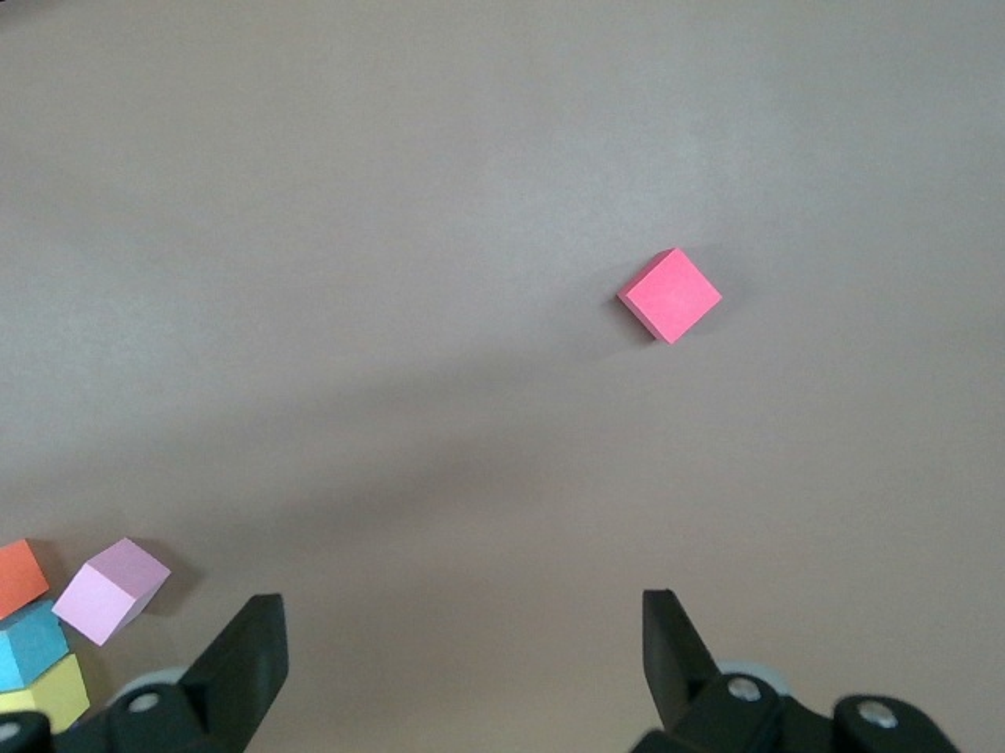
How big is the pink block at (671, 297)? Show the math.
Real size ≈ 6.4 cm
Opposite edges: (644, 268), (695, 322)
Size in pixels = sqrt((695 - 644)^2 + (322 - 268)^2) = 74 px
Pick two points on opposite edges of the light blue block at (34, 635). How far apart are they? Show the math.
Real size ≈ 7.2 cm
Opposite edges: (34, 603), (34, 680)
Size in pixels = 680 - 603 = 77 px
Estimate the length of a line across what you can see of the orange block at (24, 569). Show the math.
Real size ≈ 6.6 cm
Opposite edges: (24, 540), (24, 604)
Size in pixels = 604 - 540 = 64 px
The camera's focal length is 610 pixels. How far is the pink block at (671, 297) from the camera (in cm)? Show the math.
Distance = focal length * real size / size in pixels = 610 * 6.4 / 74 = 52.8 cm
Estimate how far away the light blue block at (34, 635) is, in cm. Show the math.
Distance = focal length * real size / size in pixels = 610 * 7.2 / 77 = 57.0 cm
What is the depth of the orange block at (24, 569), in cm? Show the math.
Distance = focal length * real size / size in pixels = 610 * 6.6 / 64 = 62.9 cm
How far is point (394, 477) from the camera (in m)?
0.610
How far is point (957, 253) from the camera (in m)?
0.558
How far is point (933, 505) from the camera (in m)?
0.596
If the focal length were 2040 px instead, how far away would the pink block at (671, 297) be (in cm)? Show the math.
Distance = focal length * real size / size in pixels = 2040 * 6.4 / 74 = 176.4 cm
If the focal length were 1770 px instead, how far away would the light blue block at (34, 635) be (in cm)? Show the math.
Distance = focal length * real size / size in pixels = 1770 * 7.2 / 77 = 165.5 cm
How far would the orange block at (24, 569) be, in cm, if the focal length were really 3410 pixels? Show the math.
Distance = focal length * real size / size in pixels = 3410 * 6.6 / 64 = 351.7 cm
